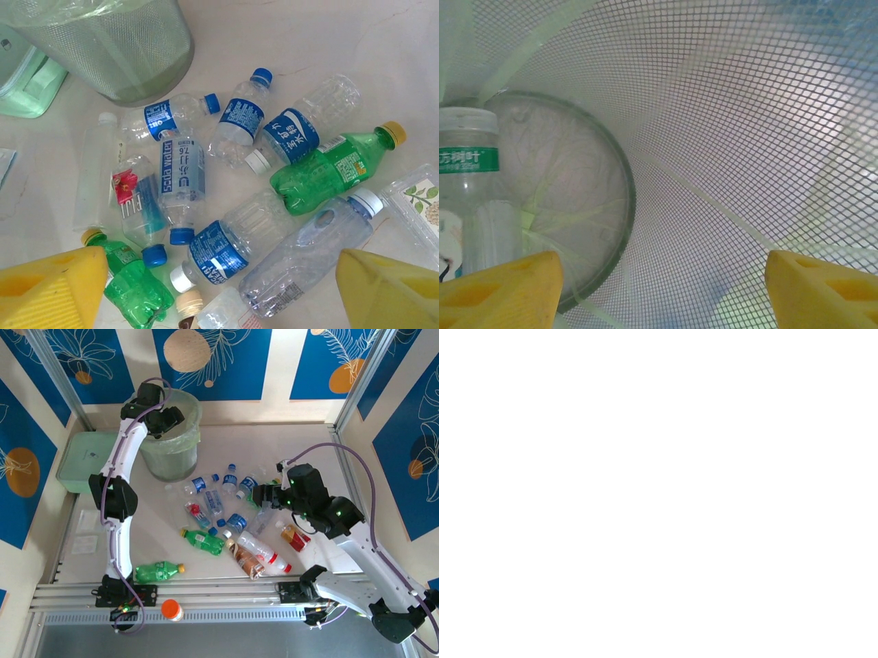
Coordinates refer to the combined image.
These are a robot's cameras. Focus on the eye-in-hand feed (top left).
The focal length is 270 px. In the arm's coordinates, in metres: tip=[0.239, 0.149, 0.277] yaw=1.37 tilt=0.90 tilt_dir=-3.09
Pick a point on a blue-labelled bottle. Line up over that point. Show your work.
Blue-labelled bottle: pixel (236, 240)
Spot straight below the gripper: (281, 272)
Error right in the image ≈ -0.045 m
Error up in the image ≈ 0.033 m
Image right, in the arm's axes = (cos(yaw), sin(yaw)) = (cos(1.37), sin(1.37)) = (0.199, 0.980)
Image up, in the arm's axes = (-sin(yaw), cos(yaw)) = (-0.980, 0.199)
Move = error right × image right + error up × image up = -0.045 × (0.199, 0.980) + 0.033 × (-0.980, 0.199) = (-0.041, -0.038) m
Target = tip + move = (0.239, 0.149) + (-0.041, -0.038) = (0.198, 0.111) m
Length of the move = √((-0.041)² + (-0.038)²) = 0.056 m
Lined up to begin with (within 0.02 m)? 0.056 ≥ 0.02, so no
